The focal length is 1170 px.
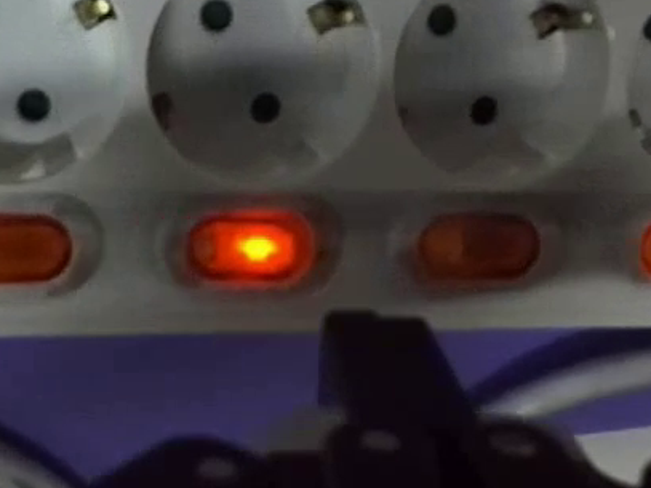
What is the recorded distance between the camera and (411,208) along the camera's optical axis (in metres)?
0.210

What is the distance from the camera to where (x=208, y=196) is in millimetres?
200

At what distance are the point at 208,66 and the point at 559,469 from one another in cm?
11.0

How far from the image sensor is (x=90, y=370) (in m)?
0.238

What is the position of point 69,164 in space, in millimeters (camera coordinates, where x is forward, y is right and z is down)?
(194, -43, -13)

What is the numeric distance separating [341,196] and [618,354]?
0.085 metres

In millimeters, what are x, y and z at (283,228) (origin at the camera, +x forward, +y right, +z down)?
(204, -8, -3)

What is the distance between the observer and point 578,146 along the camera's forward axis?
21.6 centimetres

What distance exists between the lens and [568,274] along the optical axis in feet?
0.725

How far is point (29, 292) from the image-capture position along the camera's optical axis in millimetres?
195

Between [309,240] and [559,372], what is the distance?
0.078 meters

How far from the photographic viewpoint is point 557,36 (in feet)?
0.739

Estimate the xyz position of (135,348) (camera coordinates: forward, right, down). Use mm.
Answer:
(239, -39, 22)

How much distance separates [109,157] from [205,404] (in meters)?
0.072

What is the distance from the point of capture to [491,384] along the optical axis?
0.261 m

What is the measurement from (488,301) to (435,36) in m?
0.050

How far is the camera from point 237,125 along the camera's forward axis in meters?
0.213
